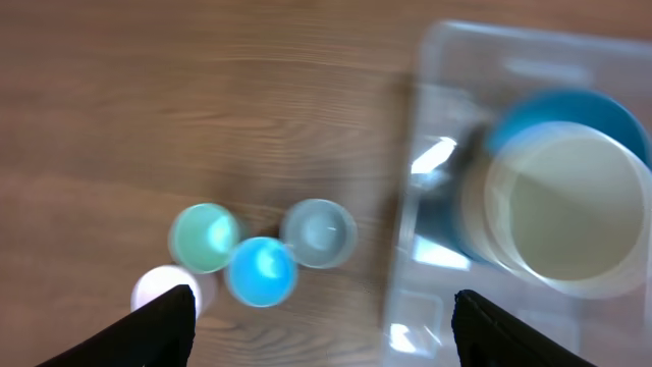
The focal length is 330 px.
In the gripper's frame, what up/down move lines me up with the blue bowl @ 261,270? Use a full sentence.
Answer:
The up/down move of the end effector in its own frame that lines it up with the blue bowl @ 261,270 is 20 centimetres down.
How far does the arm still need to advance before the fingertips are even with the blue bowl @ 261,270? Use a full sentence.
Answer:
Depth-wise, along the approach, the blue bowl @ 261,270 lies in front of the fingers by 25 centimetres.
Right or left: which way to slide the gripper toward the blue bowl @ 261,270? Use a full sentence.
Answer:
For alignment with the blue bowl @ 261,270, the direction of travel is left.
